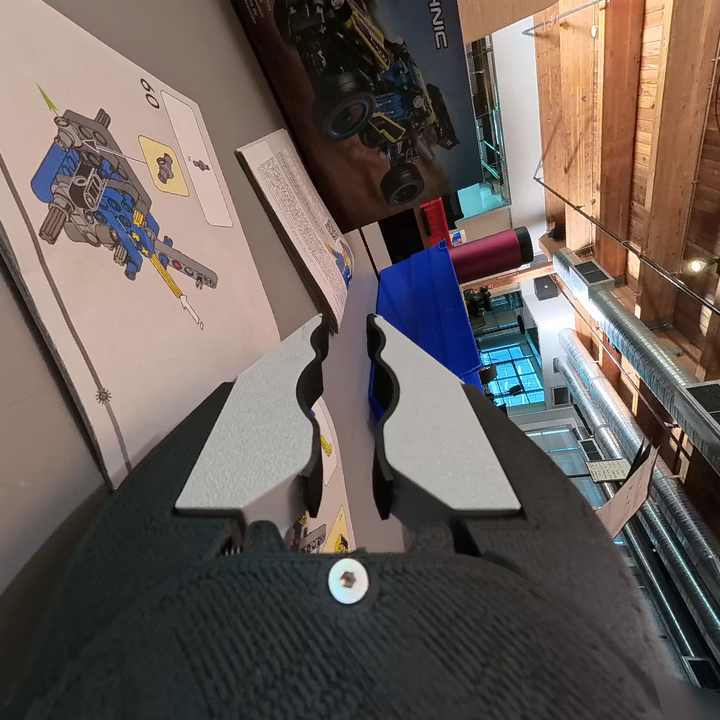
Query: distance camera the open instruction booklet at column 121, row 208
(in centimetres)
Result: About 10.4 centimetres.
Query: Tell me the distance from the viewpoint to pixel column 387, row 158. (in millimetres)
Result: Its depth is about 281 millimetres.
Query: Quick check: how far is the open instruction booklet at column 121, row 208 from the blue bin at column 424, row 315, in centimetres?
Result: Looks like 29.9 centimetres.
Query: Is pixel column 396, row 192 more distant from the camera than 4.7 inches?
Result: yes
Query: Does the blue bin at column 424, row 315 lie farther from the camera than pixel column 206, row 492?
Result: yes
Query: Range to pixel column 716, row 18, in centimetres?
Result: About 283.8 centimetres from the camera.
